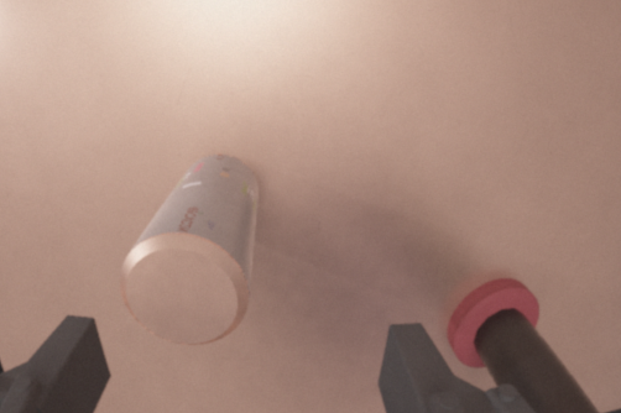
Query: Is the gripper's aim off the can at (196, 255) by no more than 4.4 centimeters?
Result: Yes.
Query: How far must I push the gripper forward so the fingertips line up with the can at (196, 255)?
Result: Approximately 4.1 centimeters.
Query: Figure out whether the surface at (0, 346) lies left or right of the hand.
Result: Left, as far as I can tell.
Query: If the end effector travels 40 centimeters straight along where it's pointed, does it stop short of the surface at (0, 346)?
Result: No.
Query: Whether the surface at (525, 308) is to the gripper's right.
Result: Yes.
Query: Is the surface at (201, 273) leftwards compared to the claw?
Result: Yes.
